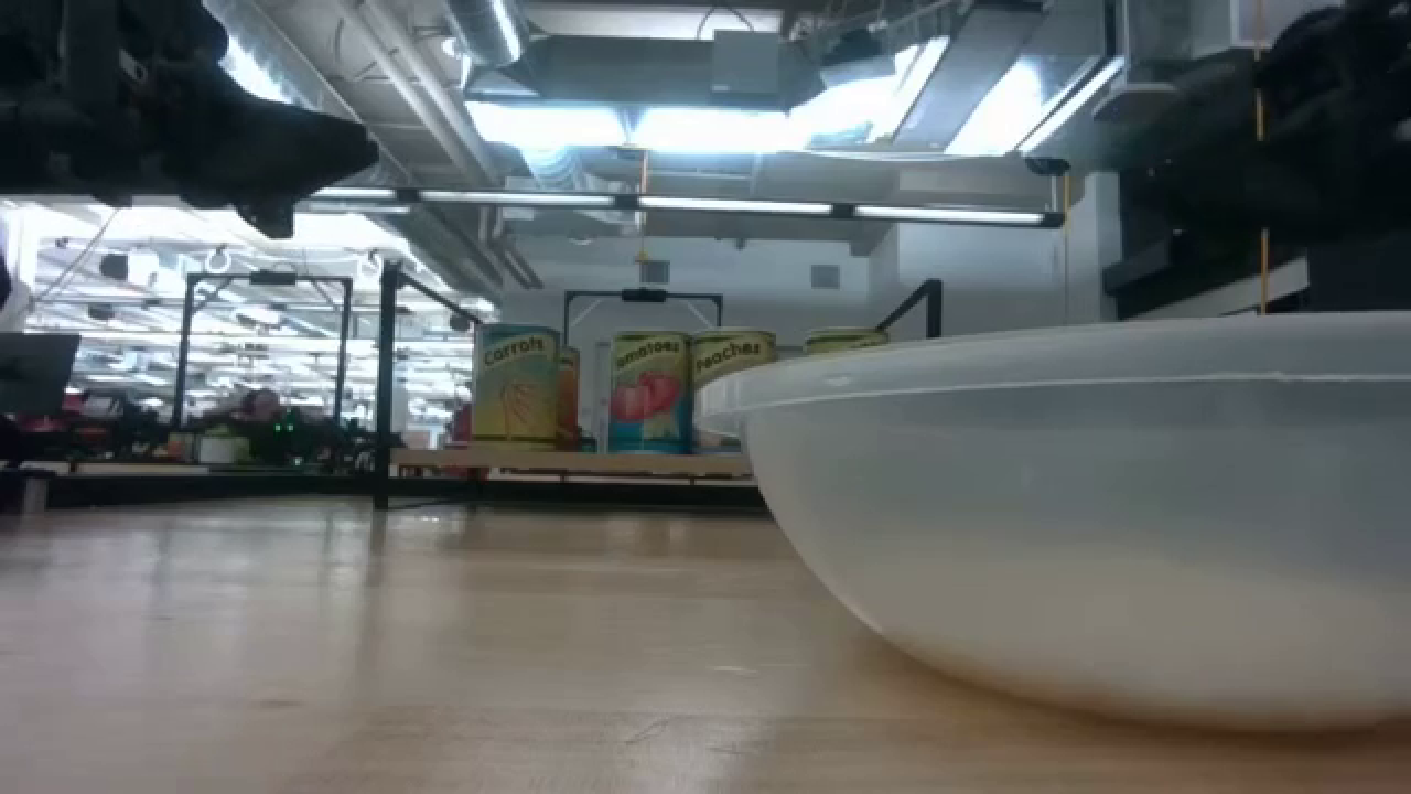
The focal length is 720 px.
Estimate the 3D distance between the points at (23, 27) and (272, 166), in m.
0.140
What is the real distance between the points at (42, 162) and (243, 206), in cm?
8.9
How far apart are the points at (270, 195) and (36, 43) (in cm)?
12.7
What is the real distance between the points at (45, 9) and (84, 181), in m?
0.097
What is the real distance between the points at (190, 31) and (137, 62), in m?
0.042
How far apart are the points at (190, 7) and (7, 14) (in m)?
0.081
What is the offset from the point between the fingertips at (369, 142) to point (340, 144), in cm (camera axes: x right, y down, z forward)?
-0.7, 0.7, -1.7
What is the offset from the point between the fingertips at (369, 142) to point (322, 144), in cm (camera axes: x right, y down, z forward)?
-1.5, 0.9, -2.1
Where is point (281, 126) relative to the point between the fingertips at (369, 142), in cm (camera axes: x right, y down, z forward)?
-3.3, 0.2, -2.7
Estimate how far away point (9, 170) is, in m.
0.362
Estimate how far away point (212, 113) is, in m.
0.359
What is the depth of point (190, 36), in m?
0.392
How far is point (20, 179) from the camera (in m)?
0.367
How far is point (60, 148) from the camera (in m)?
0.359
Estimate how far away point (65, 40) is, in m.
0.298
